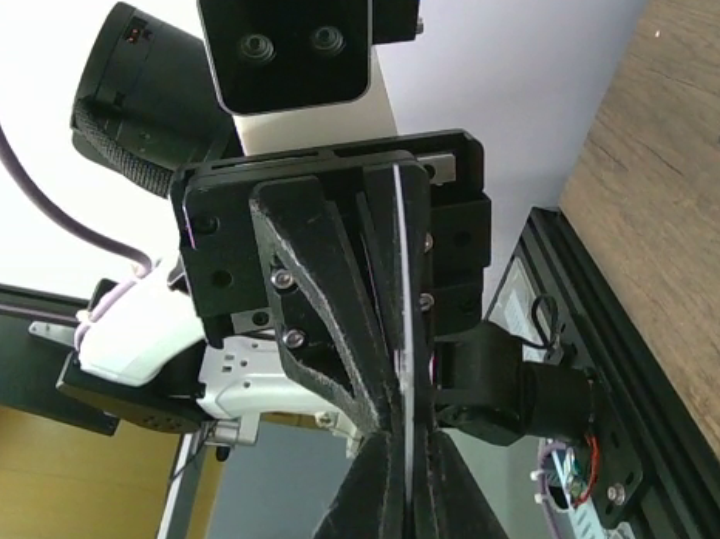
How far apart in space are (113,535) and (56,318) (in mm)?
3011

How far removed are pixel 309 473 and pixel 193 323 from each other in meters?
3.696

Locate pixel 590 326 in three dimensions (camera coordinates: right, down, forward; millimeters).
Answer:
(213, 53, 544)

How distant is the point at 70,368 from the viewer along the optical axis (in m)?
0.488

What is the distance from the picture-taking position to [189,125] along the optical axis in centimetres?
23.9

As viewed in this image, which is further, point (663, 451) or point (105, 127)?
point (663, 451)

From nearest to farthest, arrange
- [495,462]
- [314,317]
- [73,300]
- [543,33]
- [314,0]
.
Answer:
[314,0]
[314,317]
[543,33]
[495,462]
[73,300]

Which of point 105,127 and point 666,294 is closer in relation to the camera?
point 105,127

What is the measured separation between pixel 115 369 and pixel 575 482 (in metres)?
0.383

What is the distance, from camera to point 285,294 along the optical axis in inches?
6.98

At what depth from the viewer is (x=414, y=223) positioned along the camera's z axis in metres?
0.160

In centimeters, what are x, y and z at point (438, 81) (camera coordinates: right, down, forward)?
(9.0, -21.6, 67.9)

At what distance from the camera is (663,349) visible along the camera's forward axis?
1.440 feet

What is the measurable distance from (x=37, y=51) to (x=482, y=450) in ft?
2.268

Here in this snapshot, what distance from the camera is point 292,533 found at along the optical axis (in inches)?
144.38

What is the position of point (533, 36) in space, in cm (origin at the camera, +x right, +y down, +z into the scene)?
(19.3, -25.9, 64.7)

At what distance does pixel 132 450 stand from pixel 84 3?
345.6 centimetres

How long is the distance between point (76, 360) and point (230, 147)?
0.318 metres

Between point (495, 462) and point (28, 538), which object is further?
point (28, 538)

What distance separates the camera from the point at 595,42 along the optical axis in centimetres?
64.6

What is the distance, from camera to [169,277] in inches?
14.52

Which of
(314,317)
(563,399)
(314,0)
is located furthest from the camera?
(563,399)

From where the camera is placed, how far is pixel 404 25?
165 millimetres
